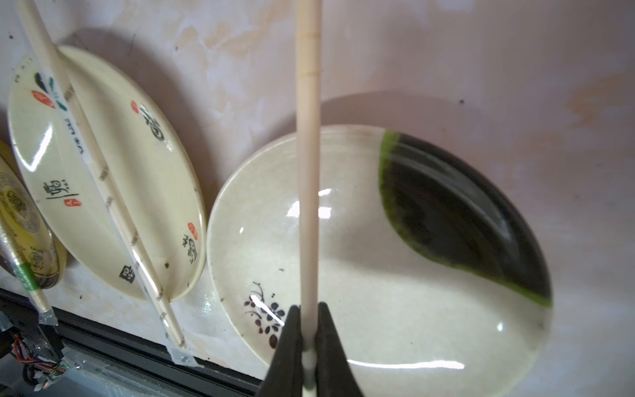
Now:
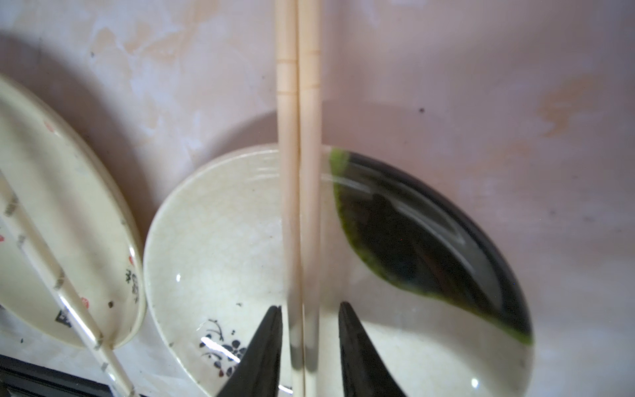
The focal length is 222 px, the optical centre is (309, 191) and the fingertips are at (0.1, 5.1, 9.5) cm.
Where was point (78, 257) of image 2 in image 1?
[145, 222]
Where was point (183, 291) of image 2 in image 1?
[235, 254]
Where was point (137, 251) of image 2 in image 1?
[203, 215]
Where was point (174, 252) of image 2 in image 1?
[232, 218]
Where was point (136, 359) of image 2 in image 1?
[180, 318]
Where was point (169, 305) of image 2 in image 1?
[223, 265]
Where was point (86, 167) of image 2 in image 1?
[166, 142]
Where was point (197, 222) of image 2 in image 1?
[255, 193]
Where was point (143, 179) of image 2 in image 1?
[207, 156]
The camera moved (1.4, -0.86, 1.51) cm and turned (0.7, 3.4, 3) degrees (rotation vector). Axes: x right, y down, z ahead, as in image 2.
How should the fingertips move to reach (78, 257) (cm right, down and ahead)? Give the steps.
Match in image 1: (145, 222)
Lens distortion: small
With the camera's turn undone = (145, 222) rotated by (-0.7, -3.4, -3) degrees = (125, 236)
Shift in x = 125 - 78 = 47 px
Pixels from centre = 125 - 309 = -184 px
Depth = (focal length * move right - pixels from centre * move ahead) / shift = (222 * 1.4 - (-184) * 1.51) / 47 = (310.8 - (-277.84)) / 47 = 588.64 / 47 = 12.5 cm
Right of the camera ~ -13.0 cm
Down from the camera ~ 3.5 cm
Offset = (right, down, depth) - fingertips = (-13.0, 3.5, 12.5) - (0.1, 5.1, 9.5) = (-13.1, -1.6, 3.0) cm
Between the fingers? no
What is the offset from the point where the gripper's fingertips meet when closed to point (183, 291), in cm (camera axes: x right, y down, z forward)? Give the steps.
Match in image 1: (235, 254)
Lens distortion: small
With the camera's turn undone = (235, 254) rotated by (-0.7, -3.4, -3) degrees = (223, 263)
Shift in x = 223 - 183 = 40 px
Pixels from centre = 223 - 309 = -86 px
Depth = (focal length * move right - pixels from centre * move ahead) / shift = (222 * 1.4 - (-86) * 1.51) / 40 = (310.8 - (-129.86)) / 40 = 440.66 / 40 = 11.0 cm
Right of the camera ~ -6.3 cm
Down from the camera ~ 4.6 cm
Offset = (right, down, depth) - fingertips = (-6.3, 4.6, 11.0) - (0.1, 5.1, 9.5) = (-6.4, -0.5, 1.5) cm
Between the fingers? no
